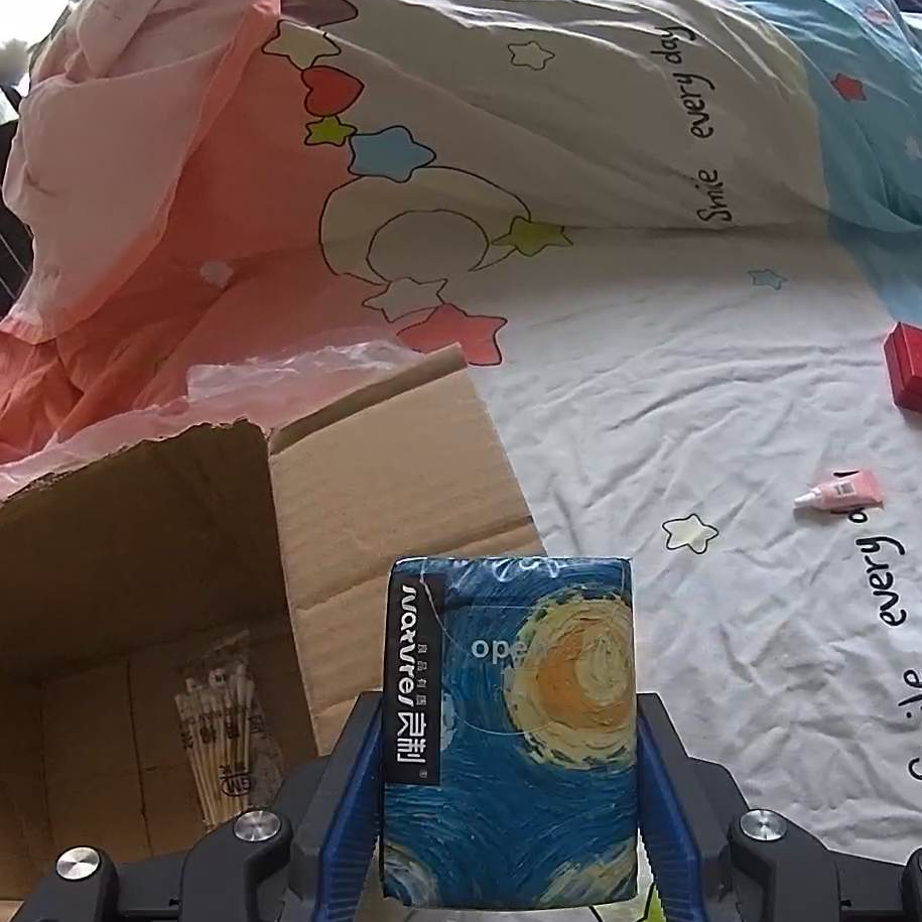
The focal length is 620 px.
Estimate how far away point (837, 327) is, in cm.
44.9
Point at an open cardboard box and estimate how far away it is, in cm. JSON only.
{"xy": [68, 609], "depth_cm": 27.3}
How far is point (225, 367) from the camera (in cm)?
36.8
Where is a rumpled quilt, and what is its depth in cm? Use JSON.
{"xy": [532, 94], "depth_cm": 39.3}
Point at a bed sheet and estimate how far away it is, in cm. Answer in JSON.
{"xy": [733, 486], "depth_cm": 37.9}
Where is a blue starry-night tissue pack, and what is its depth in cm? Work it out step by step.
Pixel: (512, 719)
Edges: (381, 734), (636, 734)
Size in the image = 636 − 381 = 255 px
True size ≈ 4.4 cm
Depth = focal length × true size ÷ size in the image = 620 × 4.4 ÷ 255 = 10.7 cm
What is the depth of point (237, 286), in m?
0.481
